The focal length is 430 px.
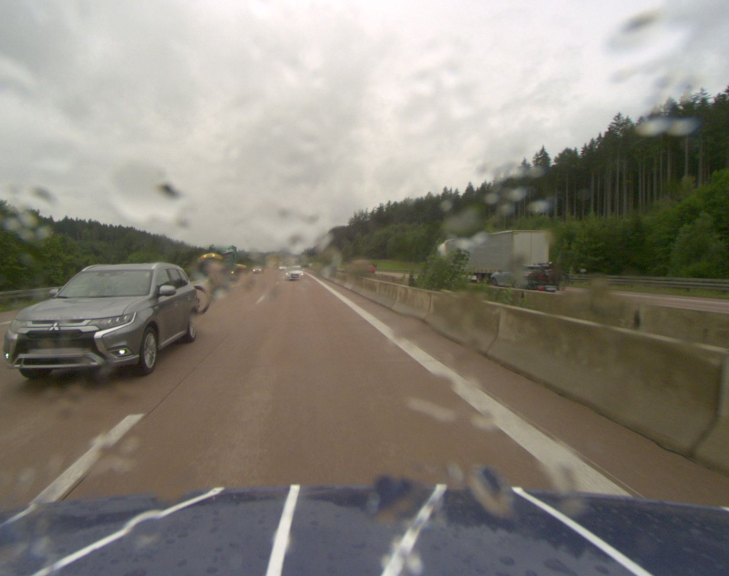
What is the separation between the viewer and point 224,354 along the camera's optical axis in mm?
7994

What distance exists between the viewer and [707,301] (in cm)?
2274

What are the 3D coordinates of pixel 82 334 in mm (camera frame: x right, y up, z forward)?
(-3619, -602, 5014)

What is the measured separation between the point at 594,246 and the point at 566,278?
144 feet

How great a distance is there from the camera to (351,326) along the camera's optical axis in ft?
37.4

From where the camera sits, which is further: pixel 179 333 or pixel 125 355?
pixel 179 333

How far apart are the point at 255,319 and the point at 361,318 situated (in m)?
3.21

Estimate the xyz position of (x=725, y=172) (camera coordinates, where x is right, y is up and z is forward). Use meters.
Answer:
(36.98, 12.36, 52.12)

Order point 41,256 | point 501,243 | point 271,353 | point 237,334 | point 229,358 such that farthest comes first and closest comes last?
point 41,256
point 501,243
point 237,334
point 271,353
point 229,358

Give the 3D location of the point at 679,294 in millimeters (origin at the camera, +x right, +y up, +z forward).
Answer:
(16667, -278, 26857)

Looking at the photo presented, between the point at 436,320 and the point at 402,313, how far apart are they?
280cm

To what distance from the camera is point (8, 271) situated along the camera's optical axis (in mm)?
49784

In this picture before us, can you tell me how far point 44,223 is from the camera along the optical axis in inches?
2324

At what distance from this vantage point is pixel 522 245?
3092 centimetres

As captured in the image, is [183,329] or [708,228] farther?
[708,228]

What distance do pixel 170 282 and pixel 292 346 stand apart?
9.20 ft

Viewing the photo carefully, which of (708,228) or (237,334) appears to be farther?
(708,228)

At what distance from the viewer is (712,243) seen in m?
45.5

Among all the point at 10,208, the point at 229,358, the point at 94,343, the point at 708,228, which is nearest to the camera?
the point at 94,343

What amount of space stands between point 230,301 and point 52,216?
208 ft

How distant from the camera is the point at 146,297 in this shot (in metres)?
7.22

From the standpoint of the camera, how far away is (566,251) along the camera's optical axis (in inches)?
1197

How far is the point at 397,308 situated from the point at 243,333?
4.97 meters
